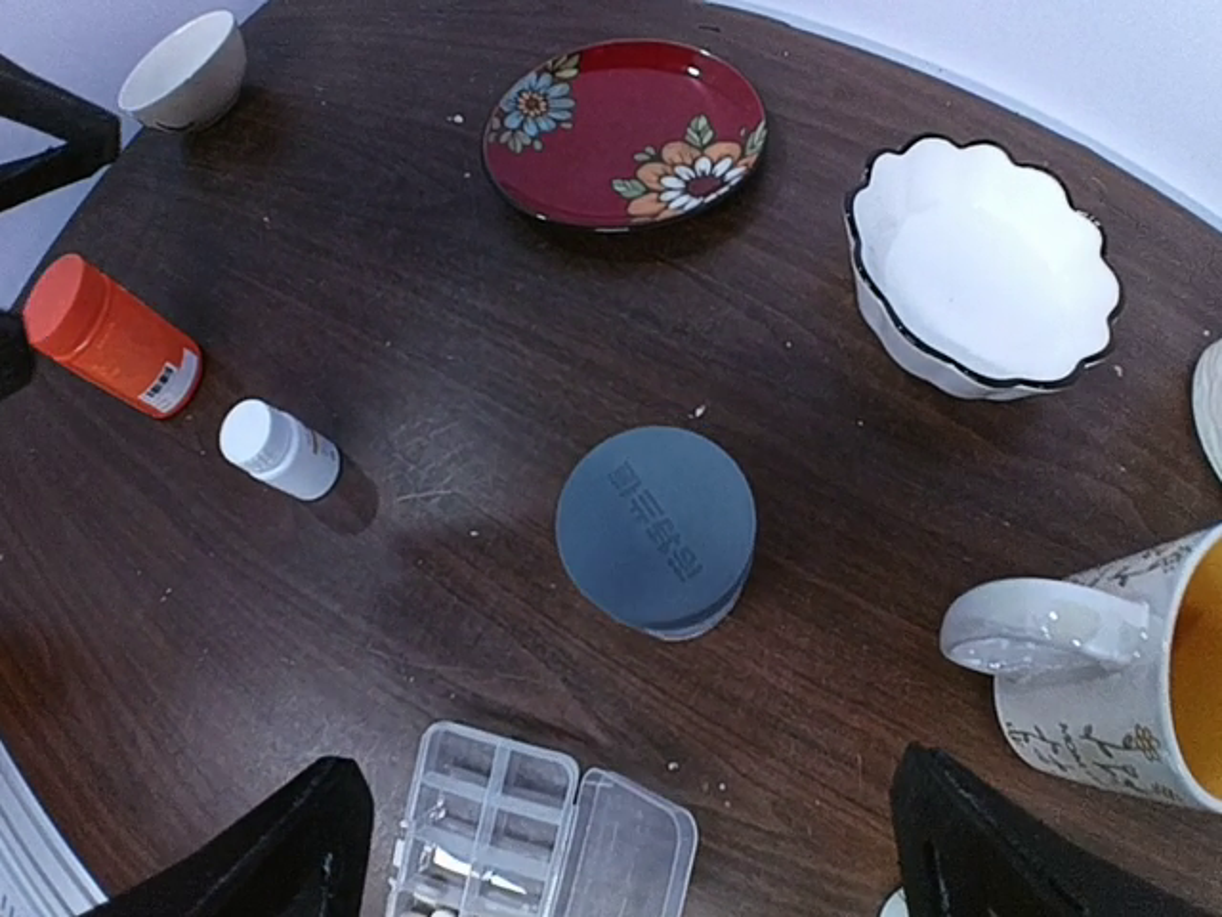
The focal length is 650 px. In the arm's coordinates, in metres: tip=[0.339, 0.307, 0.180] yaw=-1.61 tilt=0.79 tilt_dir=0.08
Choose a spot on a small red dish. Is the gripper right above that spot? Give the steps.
Small red dish: at (621, 134)
Going straight down, the gripper lands at: (677, 736)
Offset right in the image ≈ -0.017 m
Offset up in the image ≈ 0.308 m
Image right, in the arm's axes = (cos(yaw), sin(yaw)) = (cos(-1.61), sin(-1.61)) = (-0.039, -0.999)
Image up, in the arm's axes = (-sin(yaw), cos(yaw)) = (0.999, -0.039)
Move = offset right × image right + offset up × image up = -0.017 × (-0.039, -0.999) + 0.308 × (0.999, -0.039) = (0.308, 0.005) m
New position = tip + move = (0.339, 0.307) + (0.308, 0.005) = (0.647, 0.312) m
Distance to move = √(0.308² + 0.005²) = 0.308 m
Lined up (within 0.02 m)? 0.308 ≥ 0.02, so no
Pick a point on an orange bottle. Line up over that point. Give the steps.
Orange bottle: at (86, 323)
Going straight down, the gripper lands at: (677, 736)
Offset right in the image ≈ -0.272 m
Offset up in the image ≈ 0.166 m
Image right, in the arm's axes = (cos(yaw), sin(yaw)) = (cos(-1.61), sin(-1.61)) = (-0.039, -0.999)
Image up, in the arm's axes = (-sin(yaw), cos(yaw)) = (0.999, -0.039)
Move = offset right × image right + offset up × image up = -0.272 × (-0.039, -0.999) + 0.166 × (0.999, -0.039) = (0.176, 0.265) m
New position = tip + move = (0.339, 0.307) + (0.176, 0.265) = (0.515, 0.572) m
Distance to move = √(0.176² + 0.265²) = 0.318 m
Lined up already (within 0.02 m)? 0.318 ≥ 0.02, so no
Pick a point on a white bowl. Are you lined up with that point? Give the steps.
White bowl: at (986, 281)
Going straight down, the gripper lands at: (677, 736)
Offset right in the image ≈ 0.164 m
Offset up in the image ≈ 0.198 m
Image right, in the arm's axes = (cos(yaw), sin(yaw)) = (cos(-1.61), sin(-1.61)) = (-0.039, -0.999)
Image up, in the arm's axes = (-sin(yaw), cos(yaw)) = (0.999, -0.039)
Move = offset right × image right + offset up × image up = 0.164 × (-0.039, -0.999) + 0.198 × (0.999, -0.039) = (0.191, -0.172) m
New position = tip + move = (0.339, 0.307) + (0.191, -0.172) = (0.530, 0.135) m
Distance to move = √(0.191² + (-0.172)²) = 0.257 m
Lined up (within 0.02 m)? 0.257 ≥ 0.02, so no
